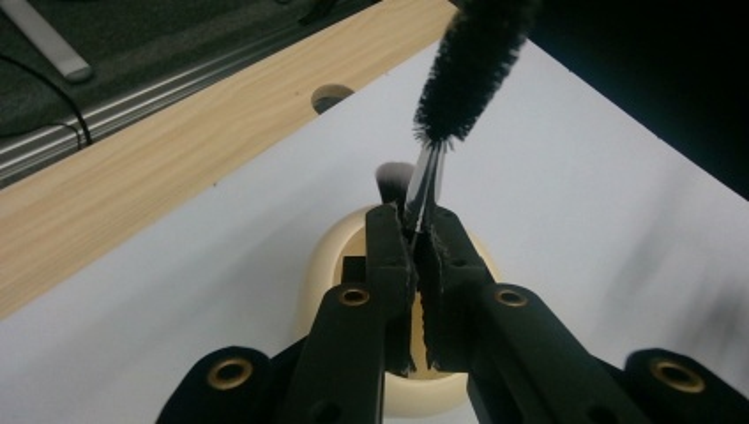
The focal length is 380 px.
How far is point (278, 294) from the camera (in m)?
0.258
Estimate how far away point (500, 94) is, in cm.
39.8
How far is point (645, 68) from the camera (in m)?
0.470
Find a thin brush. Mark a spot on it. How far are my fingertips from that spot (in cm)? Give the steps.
Where the fingertips would meet: pixel (407, 237), depth ≈ 11.4 cm
Thin brush: pixel (491, 22), depth ≈ 6.9 cm
Forward = object depth − fingertip depth = 6.9 − 11.4 = -4.5 cm
Right of the fingertips ≈ 1.2 cm
Down from the fingertips ≈ -4.2 cm
Straight-line distance = √(forward² + right² + down²) = √((-4.5)² + 1.2² + (-4.2)²) = 6.3 cm
